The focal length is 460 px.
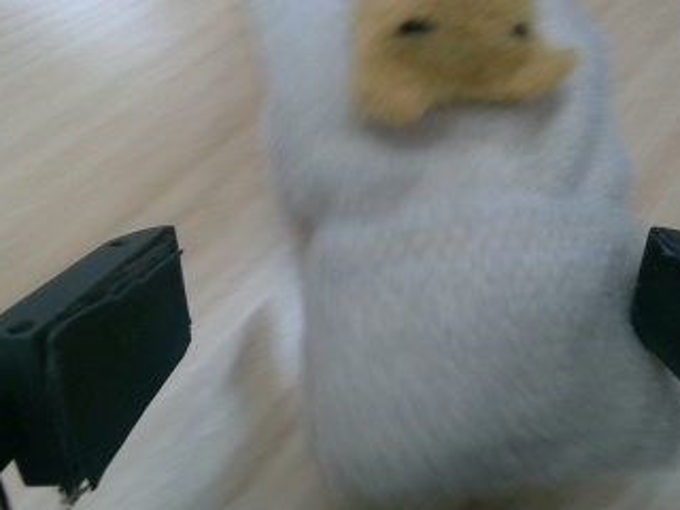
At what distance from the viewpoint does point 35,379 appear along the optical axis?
2.34 inches

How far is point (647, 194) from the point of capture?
0.118 metres

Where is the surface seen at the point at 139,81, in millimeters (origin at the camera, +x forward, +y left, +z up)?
(152, 64, 55)

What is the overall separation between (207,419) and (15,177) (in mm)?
92

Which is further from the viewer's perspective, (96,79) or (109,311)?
(96,79)

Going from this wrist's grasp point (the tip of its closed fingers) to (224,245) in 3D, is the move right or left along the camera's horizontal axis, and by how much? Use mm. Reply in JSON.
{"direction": "left", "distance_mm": 52}

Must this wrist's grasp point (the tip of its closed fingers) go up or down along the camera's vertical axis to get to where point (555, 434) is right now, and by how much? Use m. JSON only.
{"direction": "down", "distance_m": 0.034}

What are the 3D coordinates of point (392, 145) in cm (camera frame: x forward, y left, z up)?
(11.8, -1.4, 2.8)

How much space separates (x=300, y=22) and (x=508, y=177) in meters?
0.087

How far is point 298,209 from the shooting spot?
126 mm

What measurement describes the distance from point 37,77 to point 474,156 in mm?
142

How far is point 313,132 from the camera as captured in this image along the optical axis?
124mm

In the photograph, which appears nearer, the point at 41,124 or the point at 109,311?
the point at 109,311

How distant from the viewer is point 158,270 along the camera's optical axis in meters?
0.082

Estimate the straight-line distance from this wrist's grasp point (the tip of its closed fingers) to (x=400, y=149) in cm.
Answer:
3.0

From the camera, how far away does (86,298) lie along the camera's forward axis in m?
0.067

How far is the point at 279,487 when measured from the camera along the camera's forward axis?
0.338 ft

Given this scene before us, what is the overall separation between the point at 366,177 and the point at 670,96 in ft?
0.335

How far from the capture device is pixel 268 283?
13.1 centimetres

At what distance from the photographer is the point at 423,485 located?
0.090 m

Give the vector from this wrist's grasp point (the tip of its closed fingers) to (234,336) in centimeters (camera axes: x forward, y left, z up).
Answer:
(1.8, 4.8, -2.0)

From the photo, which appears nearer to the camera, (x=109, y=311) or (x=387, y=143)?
(x=109, y=311)

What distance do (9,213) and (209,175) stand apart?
5.8 centimetres

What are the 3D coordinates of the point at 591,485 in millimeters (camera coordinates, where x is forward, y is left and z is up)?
(91, -52, -48)

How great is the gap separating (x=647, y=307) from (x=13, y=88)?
0.621ft
